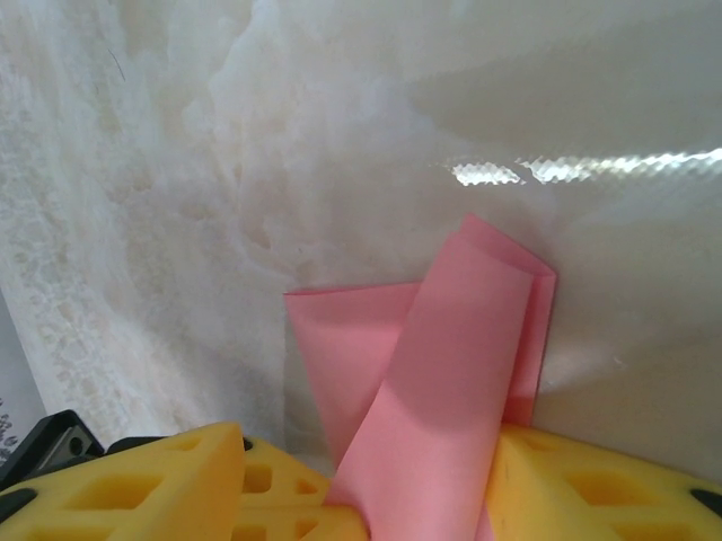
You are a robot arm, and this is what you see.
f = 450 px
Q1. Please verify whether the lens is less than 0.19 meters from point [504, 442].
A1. yes

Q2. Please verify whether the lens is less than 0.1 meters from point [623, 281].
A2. yes

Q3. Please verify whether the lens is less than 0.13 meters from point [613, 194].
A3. yes

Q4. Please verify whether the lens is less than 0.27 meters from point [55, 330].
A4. no

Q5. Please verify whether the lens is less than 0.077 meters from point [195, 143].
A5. no

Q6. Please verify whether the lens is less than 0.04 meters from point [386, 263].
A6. no

